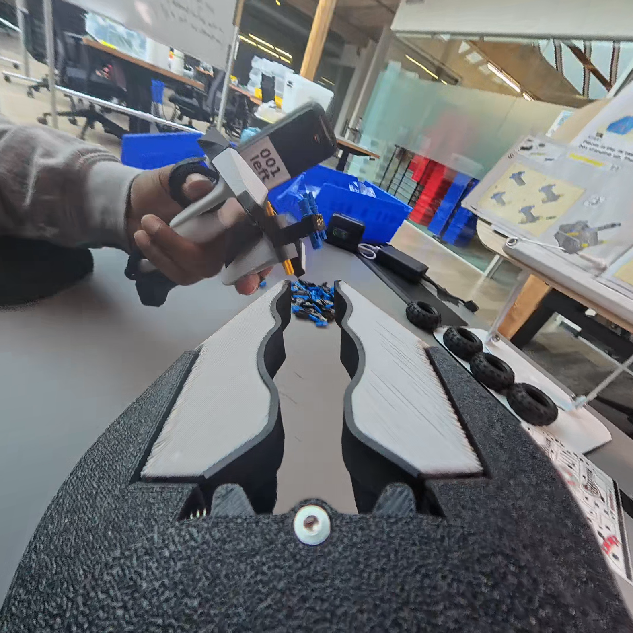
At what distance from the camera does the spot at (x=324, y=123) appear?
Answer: Its depth is about 0.27 m.
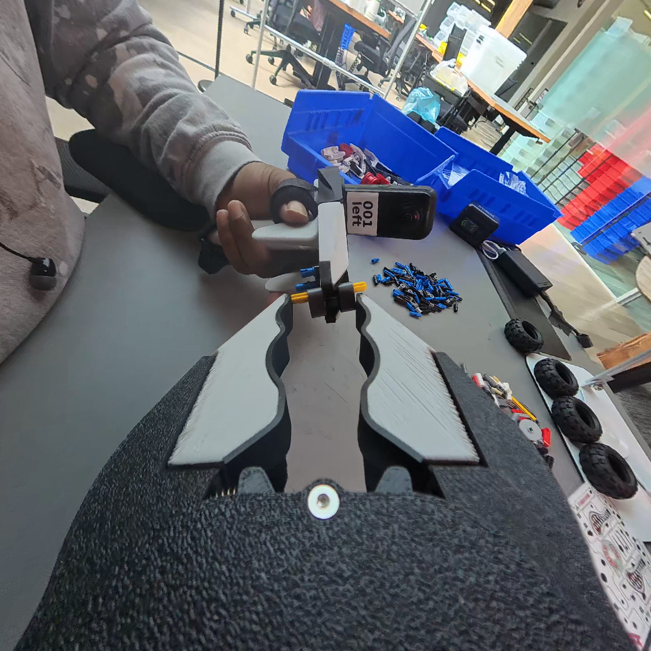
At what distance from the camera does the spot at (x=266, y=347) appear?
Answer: Its depth is about 0.10 m.
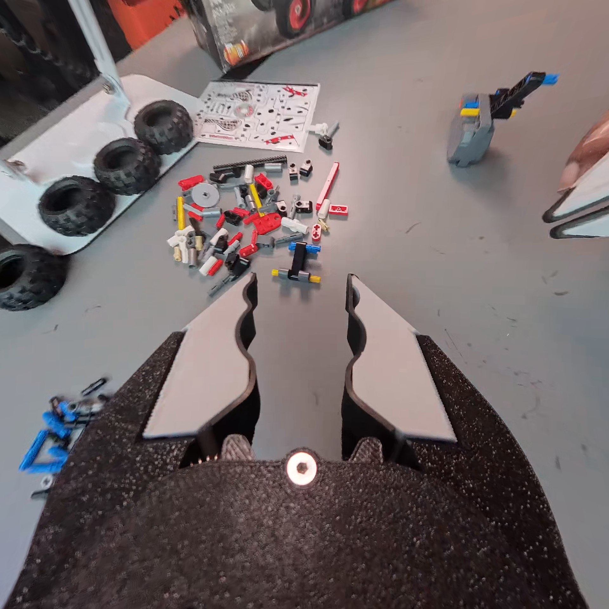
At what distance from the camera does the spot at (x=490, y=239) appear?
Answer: Its depth is about 0.21 m.
